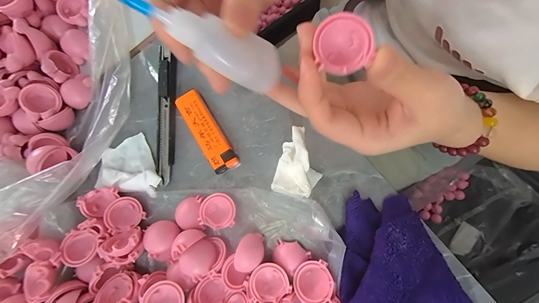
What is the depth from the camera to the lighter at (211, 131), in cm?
21.9
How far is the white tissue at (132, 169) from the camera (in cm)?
22.2
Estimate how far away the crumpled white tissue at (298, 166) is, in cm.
20.5
